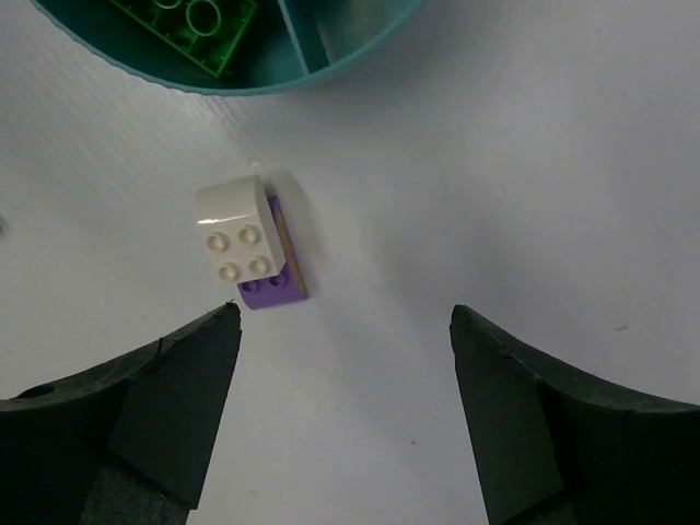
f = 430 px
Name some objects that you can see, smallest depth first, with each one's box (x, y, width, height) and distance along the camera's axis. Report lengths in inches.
- teal plastic bowl: [33, 0, 389, 96], 6.5 in
- white toy brick: [195, 175, 90, 108], 8.0 in
- purple toy brick: [238, 197, 70, 113], 9.3 in

